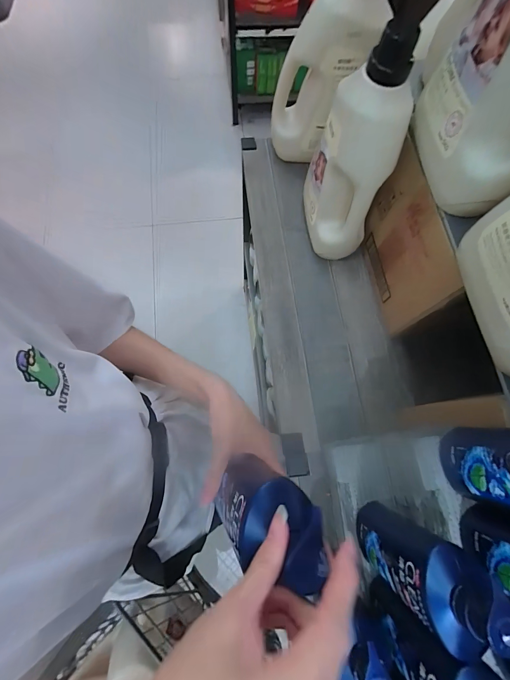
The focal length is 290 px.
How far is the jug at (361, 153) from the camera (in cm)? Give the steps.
Edges: (403, 27), (320, 258)
True span ≈ 45.7 cm
Span in pixels = √((403 - 320)² + (258 - 27)²) = 245 px
Distance from the camera = focal length × true span / span in pixels = 290 × 45.7 / 245 = 54.1 cm
